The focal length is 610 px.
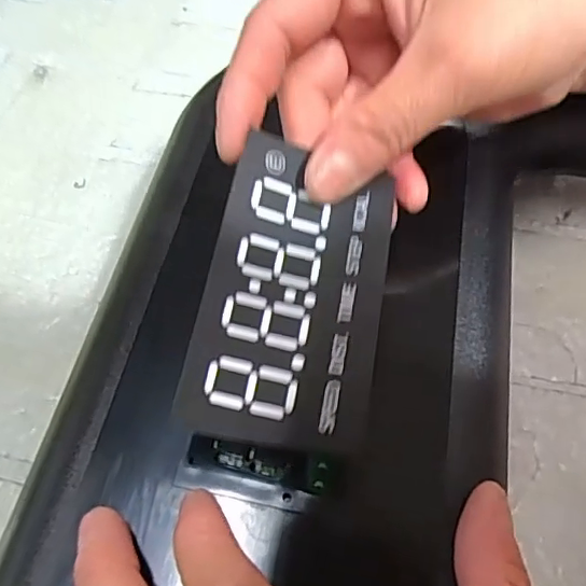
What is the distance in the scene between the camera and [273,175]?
18.4cm

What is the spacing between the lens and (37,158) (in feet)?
0.98

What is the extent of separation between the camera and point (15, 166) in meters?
0.30

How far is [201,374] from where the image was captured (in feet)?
0.53

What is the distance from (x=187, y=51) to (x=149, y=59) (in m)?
0.02

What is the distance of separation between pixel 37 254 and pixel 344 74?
0.519 feet

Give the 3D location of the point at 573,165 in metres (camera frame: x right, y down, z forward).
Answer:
(0.117, -0.053, 0.253)

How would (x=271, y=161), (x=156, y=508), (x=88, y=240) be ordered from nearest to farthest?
(x=156, y=508), (x=271, y=161), (x=88, y=240)

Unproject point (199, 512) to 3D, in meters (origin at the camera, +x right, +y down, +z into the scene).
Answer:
(-0.023, 0.055, 0.152)

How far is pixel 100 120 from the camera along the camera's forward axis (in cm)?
31.3

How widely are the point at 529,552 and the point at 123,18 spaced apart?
339 millimetres

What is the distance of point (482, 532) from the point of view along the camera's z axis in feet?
0.50

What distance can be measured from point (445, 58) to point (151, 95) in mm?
197

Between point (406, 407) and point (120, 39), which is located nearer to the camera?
point (406, 407)

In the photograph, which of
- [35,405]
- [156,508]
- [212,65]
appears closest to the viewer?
[156,508]

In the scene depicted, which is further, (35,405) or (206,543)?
(35,405)

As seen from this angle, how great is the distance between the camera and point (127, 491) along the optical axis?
16.7cm

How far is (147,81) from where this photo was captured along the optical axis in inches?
12.89

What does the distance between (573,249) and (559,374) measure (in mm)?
63

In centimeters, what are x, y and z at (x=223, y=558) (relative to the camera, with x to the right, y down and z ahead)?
(-1.5, 5.9, 13.4)

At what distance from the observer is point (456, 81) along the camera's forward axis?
17.1 cm

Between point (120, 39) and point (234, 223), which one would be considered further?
point (120, 39)

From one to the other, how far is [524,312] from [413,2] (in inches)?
5.28
